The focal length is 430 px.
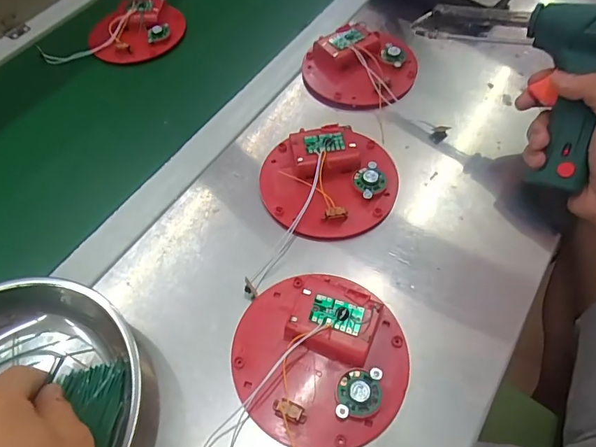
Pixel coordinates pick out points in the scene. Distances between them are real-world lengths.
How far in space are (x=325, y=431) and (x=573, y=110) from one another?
306 mm

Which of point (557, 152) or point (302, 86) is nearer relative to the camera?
point (557, 152)

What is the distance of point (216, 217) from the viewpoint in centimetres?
38.2

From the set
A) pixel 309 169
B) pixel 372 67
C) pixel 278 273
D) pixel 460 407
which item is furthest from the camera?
pixel 372 67

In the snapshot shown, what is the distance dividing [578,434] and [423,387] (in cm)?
27.2

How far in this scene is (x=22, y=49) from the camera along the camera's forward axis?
0.495m

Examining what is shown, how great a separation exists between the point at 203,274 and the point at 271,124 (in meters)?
0.177

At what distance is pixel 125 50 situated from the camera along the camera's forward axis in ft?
1.662

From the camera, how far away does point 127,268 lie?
35.4 centimetres

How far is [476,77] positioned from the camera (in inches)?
20.44

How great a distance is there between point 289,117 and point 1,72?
0.355m

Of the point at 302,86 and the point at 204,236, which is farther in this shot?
the point at 302,86

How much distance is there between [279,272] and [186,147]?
0.174 meters

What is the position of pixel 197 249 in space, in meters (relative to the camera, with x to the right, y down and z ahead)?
(-0.087, 0.022, 0.364)

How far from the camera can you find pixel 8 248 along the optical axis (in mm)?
540

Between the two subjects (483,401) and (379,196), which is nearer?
(483,401)

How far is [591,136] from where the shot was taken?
1.116ft

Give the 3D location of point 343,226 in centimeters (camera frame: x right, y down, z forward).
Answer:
(3.9, 0.3, 37.0)

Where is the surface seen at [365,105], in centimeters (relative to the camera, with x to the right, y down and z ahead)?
(6.9, -12.2, 44.6)

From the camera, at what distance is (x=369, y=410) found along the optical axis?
0.934 feet

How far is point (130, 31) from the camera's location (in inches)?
20.96

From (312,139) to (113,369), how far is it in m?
0.253

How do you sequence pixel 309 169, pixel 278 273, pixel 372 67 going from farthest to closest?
pixel 372 67 → pixel 309 169 → pixel 278 273
